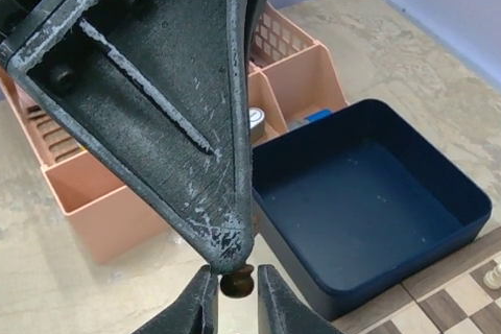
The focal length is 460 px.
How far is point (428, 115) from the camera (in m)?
0.557
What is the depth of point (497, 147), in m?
0.521
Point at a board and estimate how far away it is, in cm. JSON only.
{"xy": [440, 313], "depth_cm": 38.6}
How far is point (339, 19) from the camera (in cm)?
68.2
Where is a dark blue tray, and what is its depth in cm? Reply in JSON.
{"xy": [371, 206], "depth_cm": 48.2}
